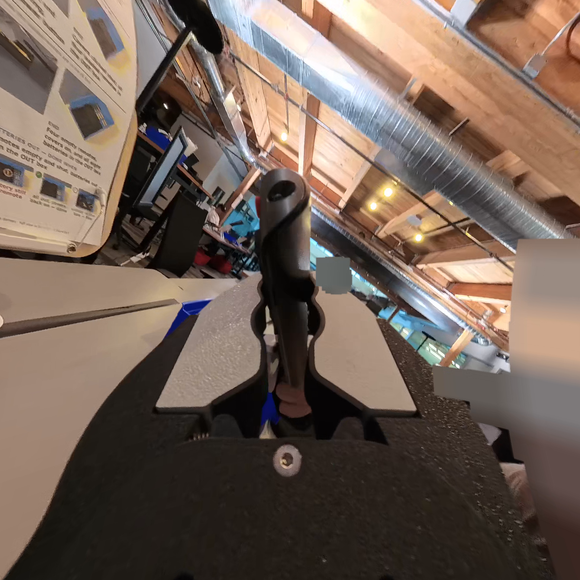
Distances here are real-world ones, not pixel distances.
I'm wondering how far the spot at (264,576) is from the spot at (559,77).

~3.106 m

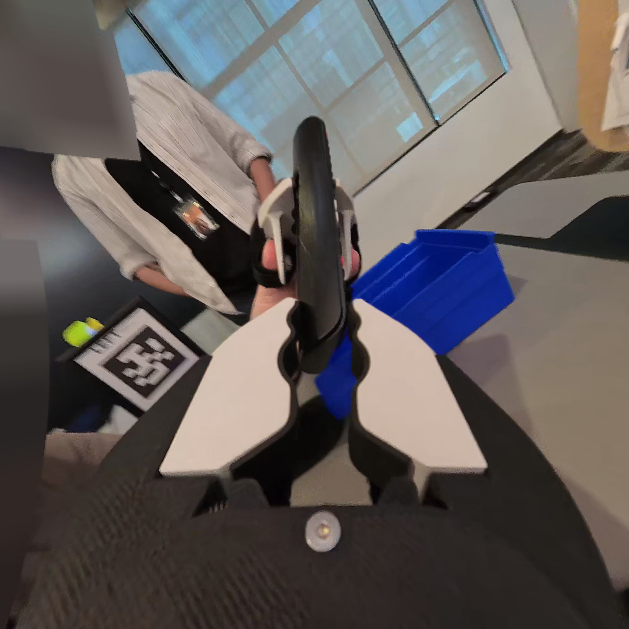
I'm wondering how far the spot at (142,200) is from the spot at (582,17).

~0.887 m

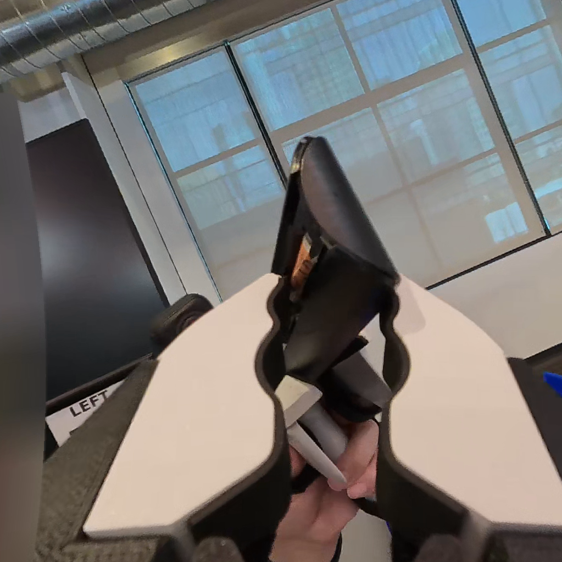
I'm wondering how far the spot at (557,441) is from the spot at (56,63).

~3.146 m

